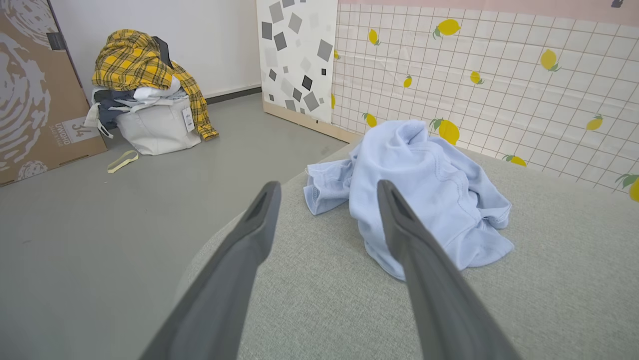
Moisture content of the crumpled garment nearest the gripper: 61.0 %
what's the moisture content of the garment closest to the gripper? 61.0 %
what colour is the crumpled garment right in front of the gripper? Blue
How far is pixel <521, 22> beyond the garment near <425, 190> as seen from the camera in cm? 43.3 centimeters
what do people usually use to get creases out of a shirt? A clothes iron
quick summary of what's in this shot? A two-fingered gripper faces a crumpled garment on a rounded surface, with lemon-print panelling behind it and a heap of clothes in the background.
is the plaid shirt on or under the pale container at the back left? On
